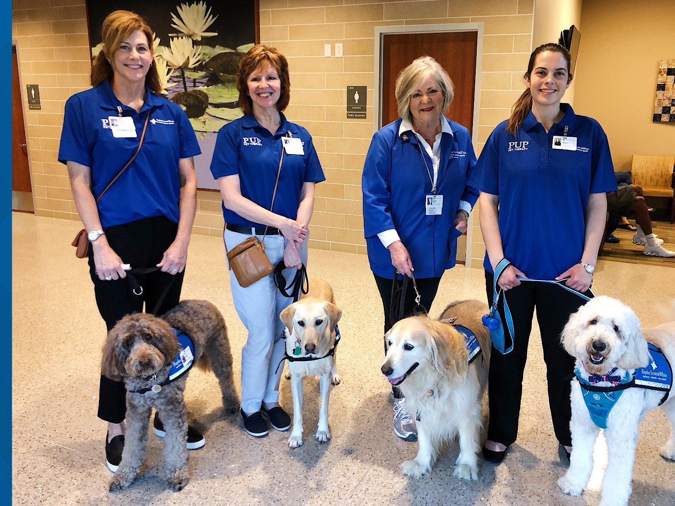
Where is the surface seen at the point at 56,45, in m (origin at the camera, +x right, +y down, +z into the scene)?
(-3.67, -2.71, 6.94)

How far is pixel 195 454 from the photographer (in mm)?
2264

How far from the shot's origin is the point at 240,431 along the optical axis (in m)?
2.43

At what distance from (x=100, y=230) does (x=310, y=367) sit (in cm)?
100

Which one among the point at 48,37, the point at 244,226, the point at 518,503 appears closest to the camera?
the point at 518,503

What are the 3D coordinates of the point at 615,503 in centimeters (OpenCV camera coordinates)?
(96, 86, 172)

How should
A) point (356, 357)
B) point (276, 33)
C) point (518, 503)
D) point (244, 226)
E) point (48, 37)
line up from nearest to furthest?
point (518, 503) < point (244, 226) < point (356, 357) < point (276, 33) < point (48, 37)

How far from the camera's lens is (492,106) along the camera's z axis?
482 cm

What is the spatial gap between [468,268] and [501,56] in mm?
2045

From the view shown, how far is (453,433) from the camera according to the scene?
2.04 metres

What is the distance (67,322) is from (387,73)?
3669 millimetres

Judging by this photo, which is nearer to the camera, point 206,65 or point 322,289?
point 322,289

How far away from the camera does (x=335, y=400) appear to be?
2.68 meters

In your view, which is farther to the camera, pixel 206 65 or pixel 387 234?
pixel 206 65

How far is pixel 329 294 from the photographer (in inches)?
103

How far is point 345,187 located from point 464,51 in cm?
183

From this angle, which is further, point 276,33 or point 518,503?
point 276,33

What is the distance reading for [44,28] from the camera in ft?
22.8

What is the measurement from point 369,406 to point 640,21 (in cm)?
787

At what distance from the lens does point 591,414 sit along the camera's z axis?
173 centimetres

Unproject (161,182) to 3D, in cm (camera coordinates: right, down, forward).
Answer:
(-70, -28, 210)

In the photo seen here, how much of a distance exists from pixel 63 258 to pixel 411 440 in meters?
4.56

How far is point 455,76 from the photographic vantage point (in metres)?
4.95
